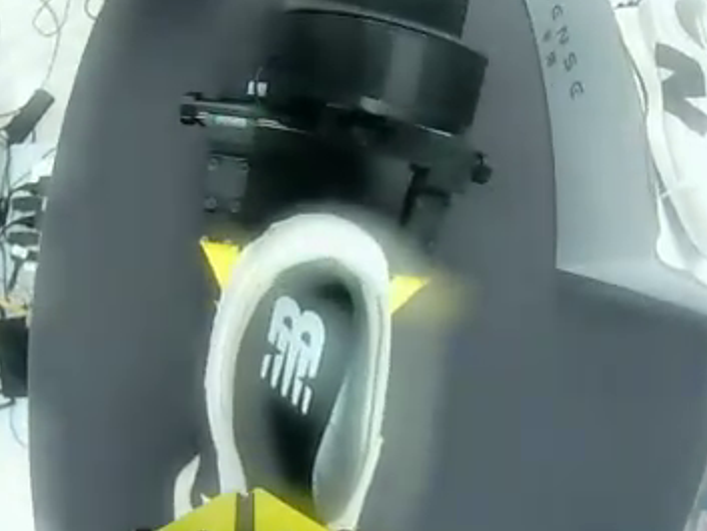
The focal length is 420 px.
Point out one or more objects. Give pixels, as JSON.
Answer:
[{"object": "dark insole", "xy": [295, 363]}]

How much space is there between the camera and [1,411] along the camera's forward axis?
0.727m

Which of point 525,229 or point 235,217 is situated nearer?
point 235,217

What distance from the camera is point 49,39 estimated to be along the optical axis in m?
0.925

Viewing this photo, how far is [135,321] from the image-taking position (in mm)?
237

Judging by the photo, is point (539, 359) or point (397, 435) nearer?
point (397, 435)

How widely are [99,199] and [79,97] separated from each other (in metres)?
0.086

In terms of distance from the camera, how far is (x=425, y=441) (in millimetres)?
268

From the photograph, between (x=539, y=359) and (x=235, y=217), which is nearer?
(x=235, y=217)

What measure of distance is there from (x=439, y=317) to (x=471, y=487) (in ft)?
0.424

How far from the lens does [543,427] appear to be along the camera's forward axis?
289mm

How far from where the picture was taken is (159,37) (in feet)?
0.840

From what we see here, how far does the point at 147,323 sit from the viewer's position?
239 millimetres

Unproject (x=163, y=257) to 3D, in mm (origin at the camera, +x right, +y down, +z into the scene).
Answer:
(-117, -7, 244)

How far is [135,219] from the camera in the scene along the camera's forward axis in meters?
0.243

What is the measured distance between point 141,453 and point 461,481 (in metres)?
0.227

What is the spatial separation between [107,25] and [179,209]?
172 millimetres

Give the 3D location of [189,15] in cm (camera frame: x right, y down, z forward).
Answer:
(-10.7, -19.4, 26.2)
